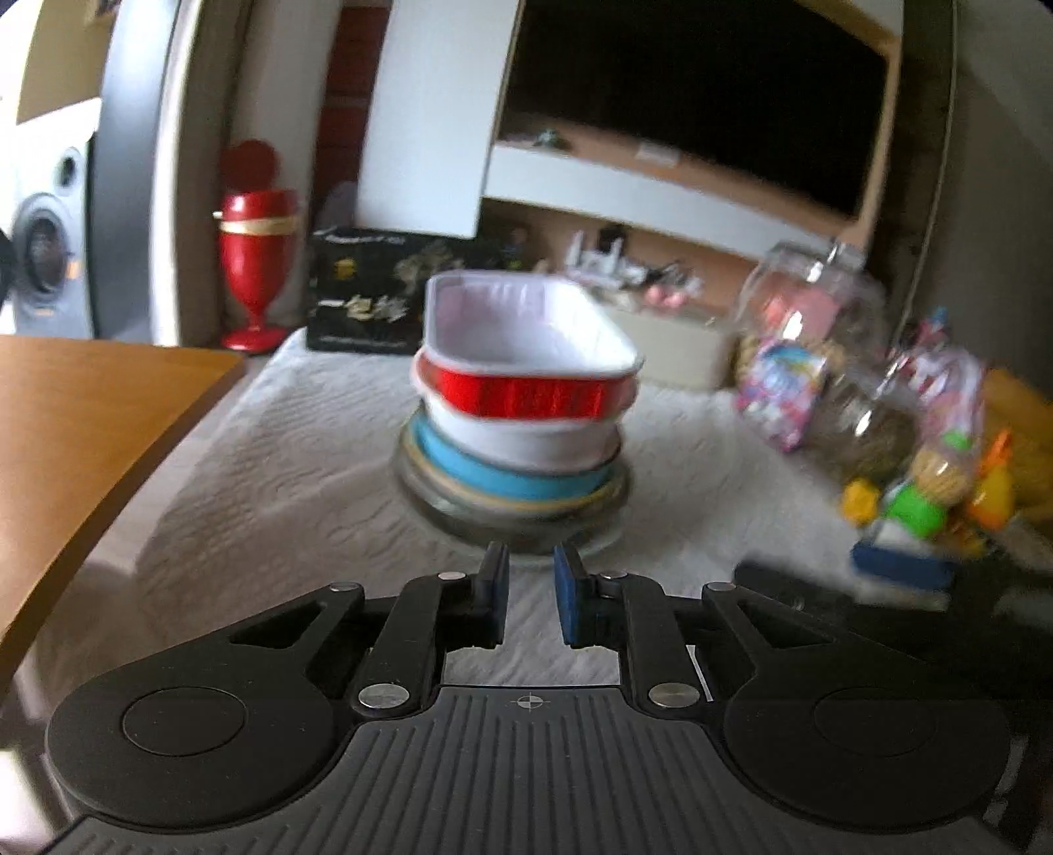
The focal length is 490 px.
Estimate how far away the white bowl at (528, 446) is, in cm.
30.3
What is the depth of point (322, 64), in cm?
129.0
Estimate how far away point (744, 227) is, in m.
1.757
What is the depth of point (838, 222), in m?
1.844
